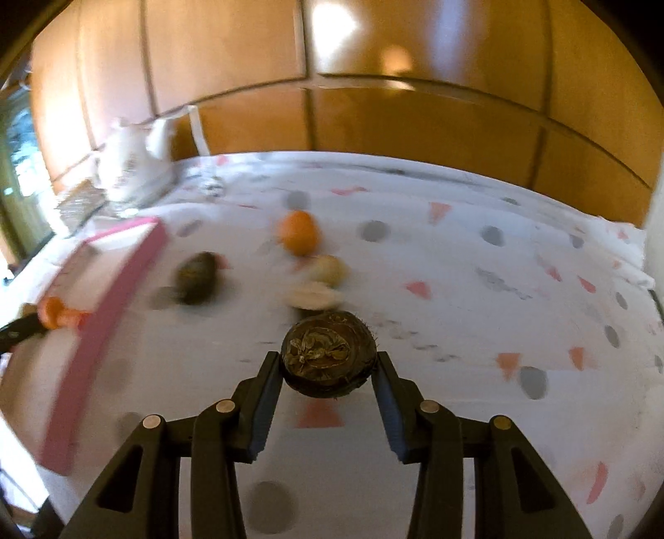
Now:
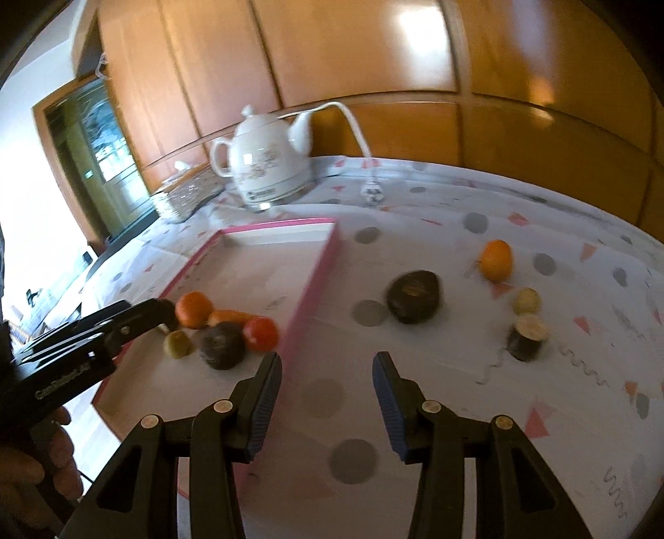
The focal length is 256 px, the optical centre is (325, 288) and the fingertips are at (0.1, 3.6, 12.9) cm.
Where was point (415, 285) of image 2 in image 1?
[190, 267]
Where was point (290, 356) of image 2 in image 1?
[99, 343]
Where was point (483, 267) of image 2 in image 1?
[285, 242]
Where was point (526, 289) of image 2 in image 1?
[322, 257]
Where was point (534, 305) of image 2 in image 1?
[333, 272]
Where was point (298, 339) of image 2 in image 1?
[106, 328]
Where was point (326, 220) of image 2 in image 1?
[148, 220]
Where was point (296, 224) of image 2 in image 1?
[131, 227]
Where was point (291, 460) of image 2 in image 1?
[94, 429]
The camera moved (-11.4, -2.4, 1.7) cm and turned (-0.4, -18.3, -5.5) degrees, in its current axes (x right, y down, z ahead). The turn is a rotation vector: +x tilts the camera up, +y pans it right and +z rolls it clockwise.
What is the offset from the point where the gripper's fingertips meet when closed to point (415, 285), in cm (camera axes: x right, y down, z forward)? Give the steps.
In image 1: (190, 267)
Lens distortion: too large to triangulate
Depth by eye ≈ 19.6 cm
Right of the camera ≈ 7.1 cm
Down from the camera ≈ -0.2 cm
Offset = (right, down, depth) - fingertips = (7.1, -0.2, 19.6) - (0.1, 3.6, 12.9) = (7.0, -3.8, 6.7) cm
Between the fingers? no
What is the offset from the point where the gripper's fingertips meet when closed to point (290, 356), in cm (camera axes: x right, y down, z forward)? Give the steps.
In image 1: (99, 343)
Lens distortion: too large to triangulate
Depth by eye ≈ 18.8 cm
Right of the camera ≈ -2.7 cm
Down from the camera ≈ 5.1 cm
Offset = (right, down, depth) - fingertips = (-2.7, 5.1, 18.8) - (0.1, 3.6, 12.9) = (-2.8, 1.5, 5.9) cm
Between the fingers? no
